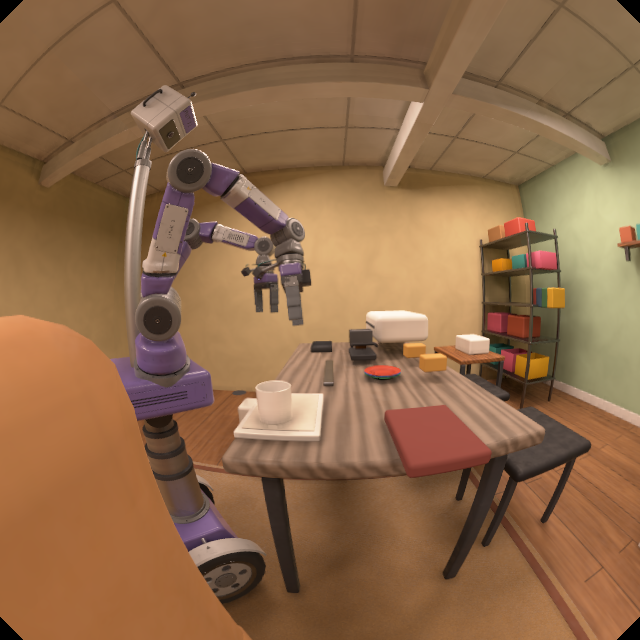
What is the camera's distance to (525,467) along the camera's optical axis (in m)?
0.620

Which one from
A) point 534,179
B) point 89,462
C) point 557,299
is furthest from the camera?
point 534,179

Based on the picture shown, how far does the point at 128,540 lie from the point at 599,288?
10.875 ft

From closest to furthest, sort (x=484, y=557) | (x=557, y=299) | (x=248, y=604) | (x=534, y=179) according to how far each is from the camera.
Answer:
1. (x=248, y=604)
2. (x=484, y=557)
3. (x=557, y=299)
4. (x=534, y=179)

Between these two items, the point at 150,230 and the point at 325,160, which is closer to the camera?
the point at 325,160

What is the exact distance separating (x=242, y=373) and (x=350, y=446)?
2.716 metres

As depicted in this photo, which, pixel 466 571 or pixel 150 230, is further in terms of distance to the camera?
pixel 150 230

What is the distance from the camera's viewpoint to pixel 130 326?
1.997 feet

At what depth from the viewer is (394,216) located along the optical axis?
2.801 meters

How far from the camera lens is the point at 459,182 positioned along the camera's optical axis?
2.714 meters

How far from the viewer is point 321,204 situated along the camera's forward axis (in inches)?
111.27

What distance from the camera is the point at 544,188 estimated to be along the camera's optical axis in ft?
7.031

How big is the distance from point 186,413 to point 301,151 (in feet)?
9.802

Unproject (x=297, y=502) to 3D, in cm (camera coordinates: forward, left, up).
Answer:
(118.6, 12.2, -98.9)

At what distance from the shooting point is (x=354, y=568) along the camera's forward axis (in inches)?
28.77

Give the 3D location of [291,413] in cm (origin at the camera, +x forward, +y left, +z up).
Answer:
(63.9, 7.3, -23.8)

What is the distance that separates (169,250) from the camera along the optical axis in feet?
1.561

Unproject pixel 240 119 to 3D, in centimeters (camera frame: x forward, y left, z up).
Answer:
(174.2, 68.8, 173.5)

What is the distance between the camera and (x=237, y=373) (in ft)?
9.971

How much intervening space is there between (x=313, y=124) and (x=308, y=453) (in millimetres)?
2493

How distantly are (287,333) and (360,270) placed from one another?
1086 mm

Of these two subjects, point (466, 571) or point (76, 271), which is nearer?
point (466, 571)

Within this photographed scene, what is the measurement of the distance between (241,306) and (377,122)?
95.57 inches
